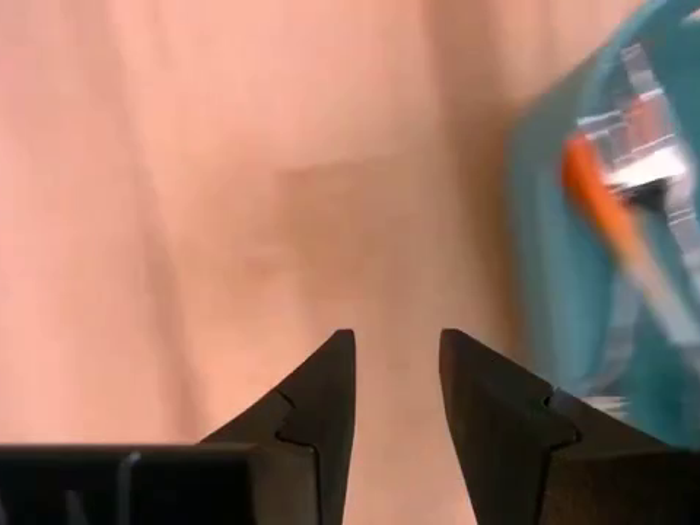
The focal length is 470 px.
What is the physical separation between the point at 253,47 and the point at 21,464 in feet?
0.523

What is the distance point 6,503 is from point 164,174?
0.472 ft

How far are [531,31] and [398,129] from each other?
0.067m

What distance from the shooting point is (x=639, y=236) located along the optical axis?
0.565ft

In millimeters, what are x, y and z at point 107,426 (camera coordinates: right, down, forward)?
(-88, 60, 173)

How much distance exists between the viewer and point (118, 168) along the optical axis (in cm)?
16.3

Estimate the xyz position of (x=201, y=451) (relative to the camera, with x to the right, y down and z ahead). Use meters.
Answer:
(-0.011, 0.014, 0.035)

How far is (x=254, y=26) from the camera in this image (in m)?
0.165

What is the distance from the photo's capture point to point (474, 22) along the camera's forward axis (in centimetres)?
17.9

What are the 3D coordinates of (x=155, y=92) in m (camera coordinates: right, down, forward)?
(-0.066, -0.058, 0.162)

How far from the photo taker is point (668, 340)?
0.185 metres

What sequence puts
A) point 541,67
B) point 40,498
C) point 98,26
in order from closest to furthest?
point 40,498, point 98,26, point 541,67

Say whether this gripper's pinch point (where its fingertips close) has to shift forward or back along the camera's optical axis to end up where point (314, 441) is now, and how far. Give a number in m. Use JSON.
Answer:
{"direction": "back", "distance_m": 0.049}

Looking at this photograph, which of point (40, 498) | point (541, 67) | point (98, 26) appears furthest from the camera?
point (541, 67)

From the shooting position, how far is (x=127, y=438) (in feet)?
0.573

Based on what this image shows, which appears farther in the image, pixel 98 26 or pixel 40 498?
pixel 98 26

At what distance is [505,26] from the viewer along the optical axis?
181 mm

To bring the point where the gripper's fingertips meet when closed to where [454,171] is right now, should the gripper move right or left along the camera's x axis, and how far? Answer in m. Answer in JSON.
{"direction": "right", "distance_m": 0.028}

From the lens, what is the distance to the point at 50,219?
16.1 centimetres

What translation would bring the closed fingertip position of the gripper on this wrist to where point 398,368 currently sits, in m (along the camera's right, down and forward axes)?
(0.007, 0.024, 0.082)

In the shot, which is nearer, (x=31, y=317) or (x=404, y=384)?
(x=31, y=317)

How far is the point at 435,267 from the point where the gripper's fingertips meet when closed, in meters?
0.084

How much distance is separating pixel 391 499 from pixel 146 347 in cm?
11.7

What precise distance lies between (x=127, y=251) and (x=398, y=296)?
3.97 inches

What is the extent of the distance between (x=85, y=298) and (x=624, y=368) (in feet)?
0.714

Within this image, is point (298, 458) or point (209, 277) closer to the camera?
point (298, 458)

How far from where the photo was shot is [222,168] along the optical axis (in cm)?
16.9
